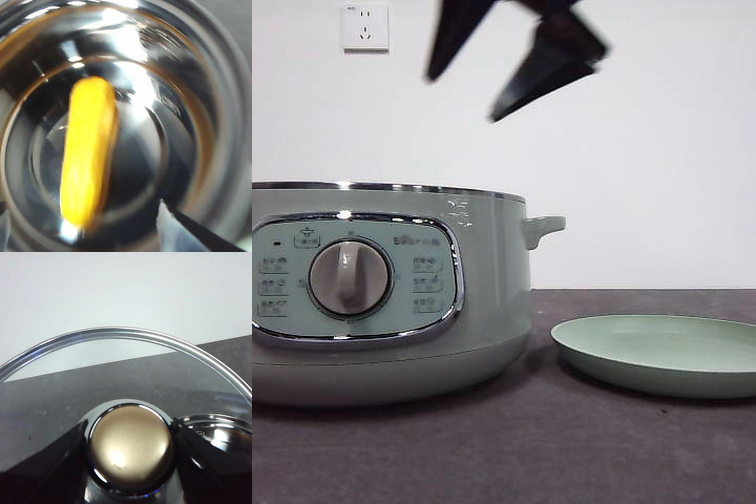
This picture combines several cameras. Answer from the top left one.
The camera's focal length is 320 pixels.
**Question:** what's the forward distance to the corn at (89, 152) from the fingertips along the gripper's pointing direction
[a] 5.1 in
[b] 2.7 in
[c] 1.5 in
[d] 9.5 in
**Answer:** [a] 5.1 in

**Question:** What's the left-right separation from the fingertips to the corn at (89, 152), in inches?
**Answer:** Right: 0.2 in.

